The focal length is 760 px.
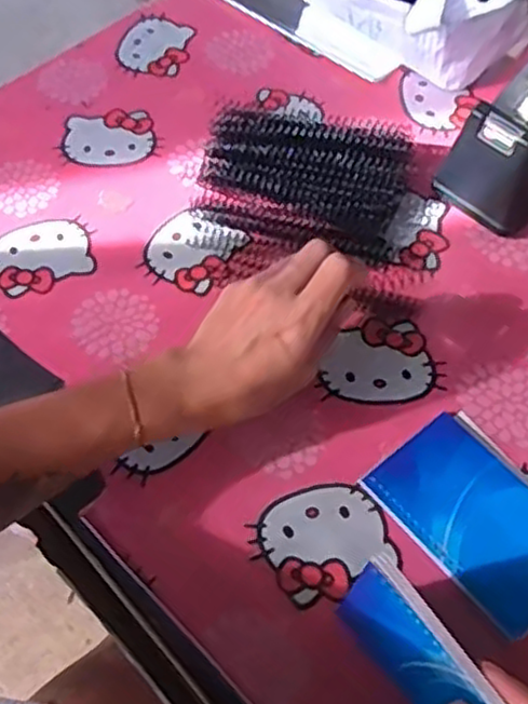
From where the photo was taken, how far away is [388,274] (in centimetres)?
59.9

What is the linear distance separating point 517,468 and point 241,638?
0.702ft

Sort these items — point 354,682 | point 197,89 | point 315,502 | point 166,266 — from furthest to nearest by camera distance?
point 197,89 → point 166,266 → point 315,502 → point 354,682

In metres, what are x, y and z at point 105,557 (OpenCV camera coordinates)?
(-0.102, 0.132, 0.477)

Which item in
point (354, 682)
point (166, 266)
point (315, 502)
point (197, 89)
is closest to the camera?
point (354, 682)

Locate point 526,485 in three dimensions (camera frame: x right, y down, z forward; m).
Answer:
(0.169, 0.087, 0.507)

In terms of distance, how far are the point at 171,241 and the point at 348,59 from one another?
13.14 inches

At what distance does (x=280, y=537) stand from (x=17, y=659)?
3.366 feet

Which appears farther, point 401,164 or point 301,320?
point 401,164

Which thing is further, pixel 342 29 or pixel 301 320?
pixel 342 29

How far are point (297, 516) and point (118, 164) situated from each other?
35.5cm

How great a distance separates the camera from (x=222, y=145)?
0.627 metres

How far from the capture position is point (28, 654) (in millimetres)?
1313

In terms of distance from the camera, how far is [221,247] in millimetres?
613

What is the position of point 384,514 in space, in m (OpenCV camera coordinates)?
(0.077, 0.106, 0.499)

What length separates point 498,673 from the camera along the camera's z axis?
0.374m

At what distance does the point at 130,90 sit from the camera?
0.721 m

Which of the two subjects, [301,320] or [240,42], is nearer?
[301,320]

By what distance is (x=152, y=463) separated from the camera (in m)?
0.512

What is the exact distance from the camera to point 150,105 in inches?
27.99

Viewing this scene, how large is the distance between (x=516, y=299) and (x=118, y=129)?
1.226ft

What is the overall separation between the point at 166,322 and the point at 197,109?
0.244m

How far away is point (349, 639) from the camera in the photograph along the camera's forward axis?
0.455 meters
